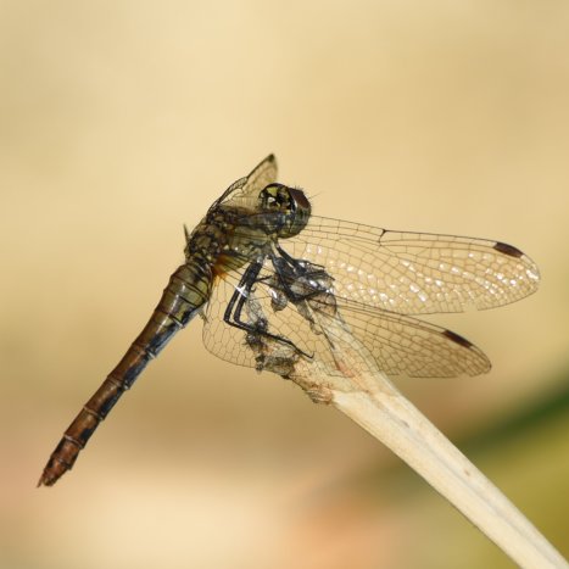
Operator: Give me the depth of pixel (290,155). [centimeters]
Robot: ~13.4 cm.
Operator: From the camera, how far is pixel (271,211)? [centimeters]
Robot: ~11.4 cm.
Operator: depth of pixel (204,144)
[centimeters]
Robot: ~13.4 cm.
